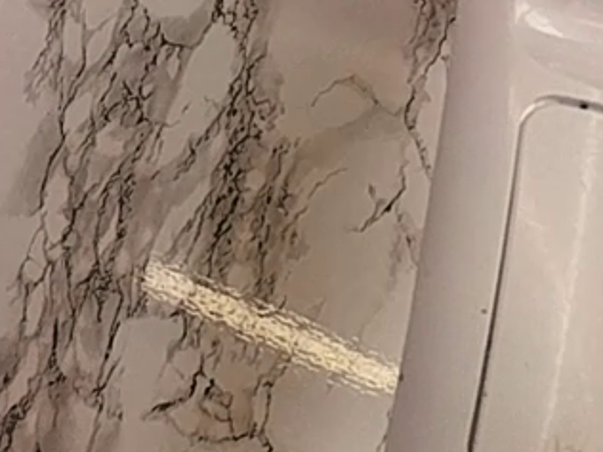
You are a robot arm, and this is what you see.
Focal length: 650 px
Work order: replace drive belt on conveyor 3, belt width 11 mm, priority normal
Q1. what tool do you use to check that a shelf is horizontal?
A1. A spirit level

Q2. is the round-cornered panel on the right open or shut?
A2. Looks shut

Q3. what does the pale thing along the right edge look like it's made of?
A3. It looks like smooth, pale plastic.

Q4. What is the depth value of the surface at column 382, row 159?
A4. Approx. 26.5 cm

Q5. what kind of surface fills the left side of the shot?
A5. It's a pale, marble-look surface with dark veins and a bright streak of light on it.

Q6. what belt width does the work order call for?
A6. 11 mm

